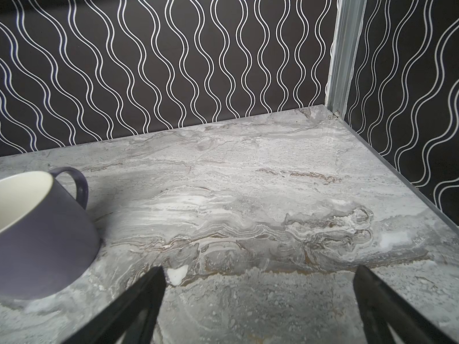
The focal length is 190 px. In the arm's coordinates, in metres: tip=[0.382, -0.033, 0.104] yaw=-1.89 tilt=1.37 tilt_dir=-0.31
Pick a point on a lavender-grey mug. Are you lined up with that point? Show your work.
Lavender-grey mug: at (45, 234)
Going straight down, the gripper lands at: (266, 335)
Gap right in the image ≈ -0.185 m
Gap up in the image ≈ 0.057 m
Image right, in the arm's axes = (cos(yaw), sin(yaw)) = (cos(-1.89), sin(-1.89)) = (-0.314, -0.949)
Image up, in the arm's axes = (-sin(yaw), cos(yaw)) = (0.949, -0.314)
Move = gap right * image right + gap up * image up = -0.185 * (-0.314, -0.949) + 0.057 * (0.949, -0.314) = (0.112, 0.158) m
Goal = tip + move = (0.382, -0.033) + (0.112, 0.158) = (0.494, 0.125) m
Length of the move = sqrt(0.112^2 + 0.158^2) = 0.194 m
Lined up (within 0.02 m)? 0.194 >= 0.02, so no
